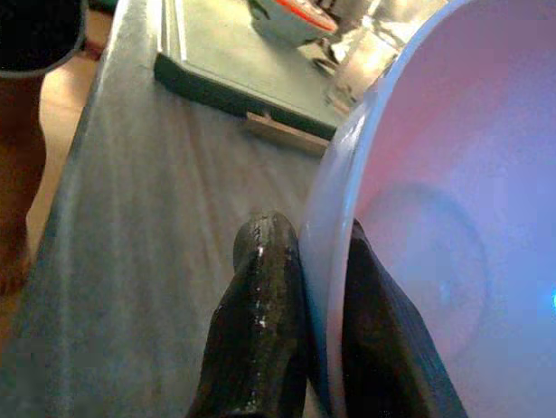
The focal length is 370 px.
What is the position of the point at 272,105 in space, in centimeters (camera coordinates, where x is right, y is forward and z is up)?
(-0.5, 34.3, 9.8)

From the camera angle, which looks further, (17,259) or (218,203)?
(17,259)

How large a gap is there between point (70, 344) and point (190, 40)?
1.056 ft

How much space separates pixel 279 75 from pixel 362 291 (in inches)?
15.98

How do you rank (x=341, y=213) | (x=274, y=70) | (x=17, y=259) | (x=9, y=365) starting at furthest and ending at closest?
(x=17, y=259) → (x=274, y=70) → (x=9, y=365) → (x=341, y=213)

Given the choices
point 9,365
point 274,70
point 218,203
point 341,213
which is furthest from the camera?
point 274,70

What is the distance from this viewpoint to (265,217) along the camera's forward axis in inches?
3.38

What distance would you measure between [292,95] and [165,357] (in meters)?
0.312

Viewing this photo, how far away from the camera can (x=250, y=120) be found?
323 mm

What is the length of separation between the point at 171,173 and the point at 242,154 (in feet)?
0.258

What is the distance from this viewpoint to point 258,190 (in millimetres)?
280

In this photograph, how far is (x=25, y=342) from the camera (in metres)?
0.129

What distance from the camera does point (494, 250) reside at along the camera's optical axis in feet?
0.495

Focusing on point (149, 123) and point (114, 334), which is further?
point (149, 123)

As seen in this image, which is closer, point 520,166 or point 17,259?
point 520,166

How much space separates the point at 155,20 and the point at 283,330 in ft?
1.455

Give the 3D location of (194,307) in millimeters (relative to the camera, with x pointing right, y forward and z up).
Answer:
(-40, 175, -47)

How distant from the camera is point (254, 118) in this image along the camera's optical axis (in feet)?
1.066

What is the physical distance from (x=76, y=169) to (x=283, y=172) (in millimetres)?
165

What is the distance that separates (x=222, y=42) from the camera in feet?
1.368

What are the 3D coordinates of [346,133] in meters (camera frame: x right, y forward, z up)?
(0.014, 0.073, 0.015)

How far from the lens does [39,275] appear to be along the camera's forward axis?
5.86 inches

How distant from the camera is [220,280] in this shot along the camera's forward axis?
0.196m
